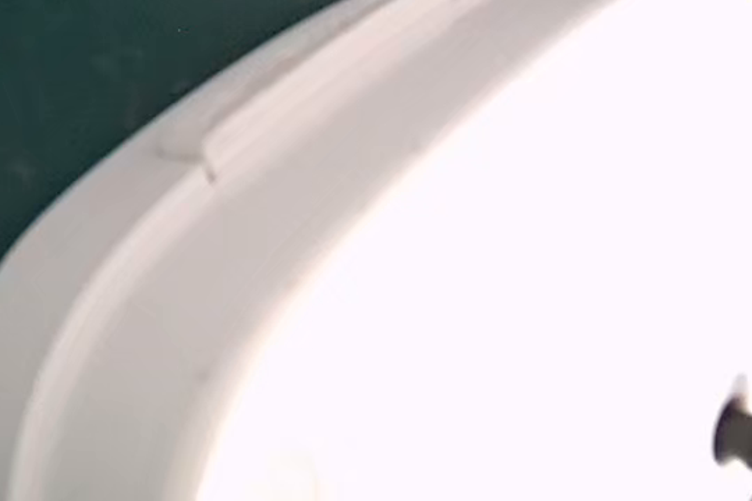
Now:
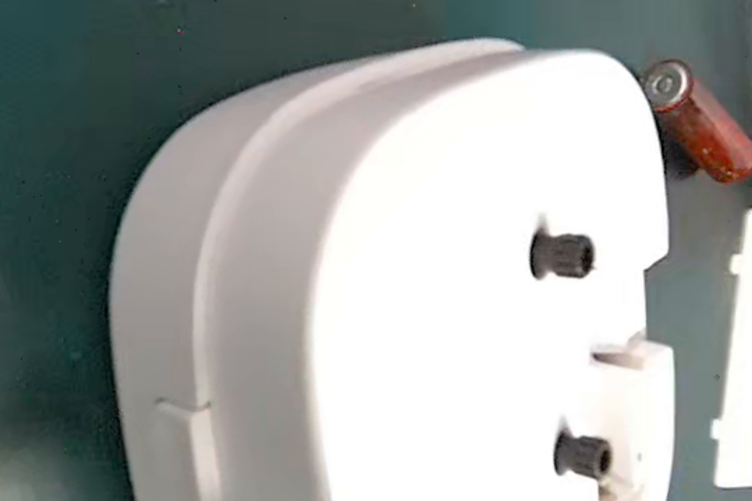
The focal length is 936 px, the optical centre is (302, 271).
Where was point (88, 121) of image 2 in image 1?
out of view
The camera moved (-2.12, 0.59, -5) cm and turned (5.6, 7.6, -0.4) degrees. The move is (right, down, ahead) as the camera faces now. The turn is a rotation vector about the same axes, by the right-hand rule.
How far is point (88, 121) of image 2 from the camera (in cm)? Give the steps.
Same point in image 1: out of view, so can't triangulate
Estimated depth ≈ 11.7 cm
